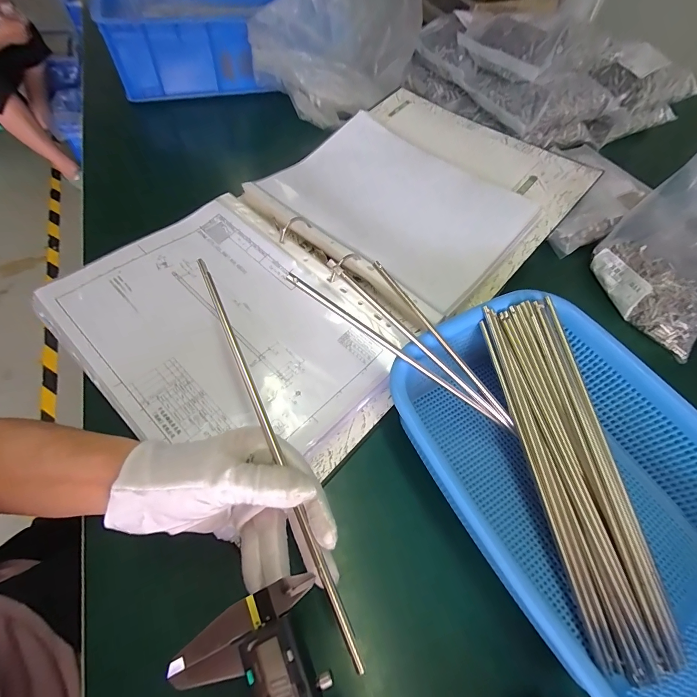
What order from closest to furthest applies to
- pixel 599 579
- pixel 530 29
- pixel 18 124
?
1. pixel 599 579
2. pixel 530 29
3. pixel 18 124

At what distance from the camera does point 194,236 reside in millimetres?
396

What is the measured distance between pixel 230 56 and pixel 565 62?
0.52 meters

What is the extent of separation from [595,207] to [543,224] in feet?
0.26

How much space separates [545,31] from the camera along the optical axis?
1.673 feet

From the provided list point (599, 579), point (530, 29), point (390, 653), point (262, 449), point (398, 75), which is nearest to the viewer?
point (262, 449)

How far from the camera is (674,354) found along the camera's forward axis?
0.39 meters

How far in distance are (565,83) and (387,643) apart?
724 millimetres

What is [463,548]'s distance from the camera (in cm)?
27.7

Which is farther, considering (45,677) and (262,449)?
(45,677)

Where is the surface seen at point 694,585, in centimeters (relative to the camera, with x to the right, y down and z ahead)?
(26.8, 18.3, 26.9)

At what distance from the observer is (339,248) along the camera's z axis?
0.41m

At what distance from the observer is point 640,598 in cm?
25.5

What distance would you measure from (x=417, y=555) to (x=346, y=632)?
110mm

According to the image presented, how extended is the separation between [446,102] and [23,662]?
0.89 metres

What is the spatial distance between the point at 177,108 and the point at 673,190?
70.9cm

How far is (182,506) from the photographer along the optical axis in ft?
0.64

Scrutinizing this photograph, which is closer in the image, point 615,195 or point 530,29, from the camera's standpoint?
point 615,195

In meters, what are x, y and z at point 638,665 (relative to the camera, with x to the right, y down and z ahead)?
(0.195, 0.213, 0.234)

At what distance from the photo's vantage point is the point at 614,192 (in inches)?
18.13

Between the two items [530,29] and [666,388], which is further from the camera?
[530,29]

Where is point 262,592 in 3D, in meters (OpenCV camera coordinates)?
(-0.046, 0.131, 0.186)

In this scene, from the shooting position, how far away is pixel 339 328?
1.148ft
